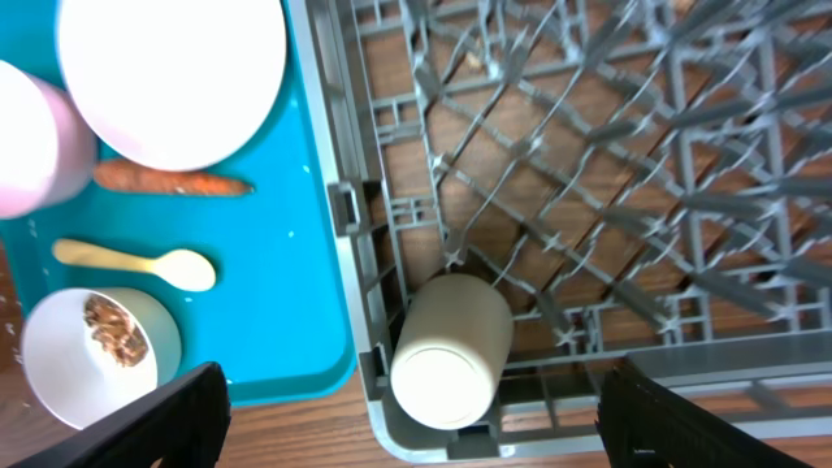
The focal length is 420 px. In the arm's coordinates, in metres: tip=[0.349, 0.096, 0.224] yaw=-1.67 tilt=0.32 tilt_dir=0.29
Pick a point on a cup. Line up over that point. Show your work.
Cup: at (458, 332)
Spot straight below the gripper: (450, 242)
Offset right in the picture: about 0.009 m
Offset up in the picture: about -0.037 m
Picture right, in the arm's axes = (cos(yaw), sin(yaw)) = (cos(-1.67), sin(-1.67)) = (-0.099, -0.995)
Picture up, in the arm's axes = (-sin(yaw), cos(yaw)) = (0.995, -0.099)
Move = offset right * picture right + offset up * picture up = 0.009 * (-0.099, -0.995) + (-0.037) * (0.995, -0.099) = (-0.038, -0.005) m
Target = tip + move = (0.349, 0.096) + (-0.038, -0.005) = (0.311, 0.091) m
Length of the move = sqrt((-0.038)^2 + (-0.005)^2) = 0.038 m
Already lined up (within 0.02 m)? 0.038 >= 0.02, so no
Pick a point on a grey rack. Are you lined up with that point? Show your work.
Grey rack: at (761, 99)
Spot straight below the gripper: (450, 242)
Offset right in the picture: about 0.195 m
Offset up in the picture: about 0.095 m
Picture right, in the arm's axes = (cos(yaw), sin(yaw)) = (cos(-1.67), sin(-1.67)) = (-0.099, -0.995)
Picture up, in the arm's axes = (-sin(yaw), cos(yaw)) = (0.995, -0.099)
Move = offset right * picture right + offset up * picture up = 0.195 * (-0.099, -0.995) + 0.095 * (0.995, -0.099) = (0.075, -0.203) m
Target = tip + move = (0.349, 0.096) + (0.075, -0.203) = (0.424, -0.107) m
Length of the move = sqrt(0.075^2 + (-0.203)^2) = 0.216 m
Lined up (within 0.02 m)? 0.216 >= 0.02, so no
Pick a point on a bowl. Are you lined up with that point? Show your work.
Bowl: at (82, 384)
Spot straight below the gripper: (450, 242)
Offset right in the picture: about -0.311 m
Offset up in the picture: about -0.131 m
Picture right, in the arm's axes = (cos(yaw), sin(yaw)) = (cos(-1.67), sin(-1.67)) = (-0.099, -0.995)
Picture up, in the arm's axes = (-sin(yaw), cos(yaw)) = (0.995, -0.099)
Move = offset right * picture right + offset up * picture up = -0.311 * (-0.099, -0.995) + (-0.131) * (0.995, -0.099) = (-0.100, 0.322) m
Target = tip + move = (0.349, 0.096) + (-0.100, 0.322) = (0.249, 0.418) m
Length of the move = sqrt((-0.100)^2 + 0.322^2) = 0.337 m
Lined up (within 0.02 m)? 0.337 >= 0.02, so no
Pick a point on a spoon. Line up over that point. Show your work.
Spoon: at (180, 267)
Spot straight below the gripper: (450, 242)
Offset right in the picture: about -0.219 m
Offset up in the picture: about -0.028 m
Picture right, in the arm's axes = (cos(yaw), sin(yaw)) = (cos(-1.67), sin(-1.67)) = (-0.099, -0.995)
Picture up, in the arm's axes = (-sin(yaw), cos(yaw)) = (0.995, -0.099)
Move = offset right * picture right + offset up * picture up = -0.219 * (-0.099, -0.995) + (-0.028) * (0.995, -0.099) = (-0.006, 0.221) m
Target = tip + move = (0.349, 0.096) + (-0.006, 0.221) = (0.343, 0.317) m
Length of the move = sqrt((-0.006)^2 + 0.221^2) = 0.221 m
Already lined up (within 0.02 m)? 0.221 >= 0.02, so no
